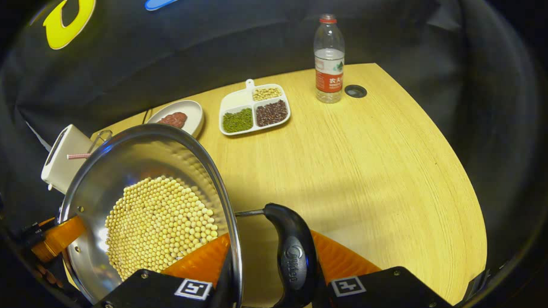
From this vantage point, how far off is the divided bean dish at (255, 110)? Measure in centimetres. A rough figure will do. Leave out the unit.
42
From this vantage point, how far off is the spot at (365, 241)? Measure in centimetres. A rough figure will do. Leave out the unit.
22
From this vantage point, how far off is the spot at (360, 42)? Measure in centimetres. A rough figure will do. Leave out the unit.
42
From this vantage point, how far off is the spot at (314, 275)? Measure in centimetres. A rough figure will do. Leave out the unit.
8
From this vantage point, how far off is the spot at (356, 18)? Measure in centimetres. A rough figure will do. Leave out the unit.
35
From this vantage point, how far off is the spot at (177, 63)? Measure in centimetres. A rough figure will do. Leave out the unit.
43
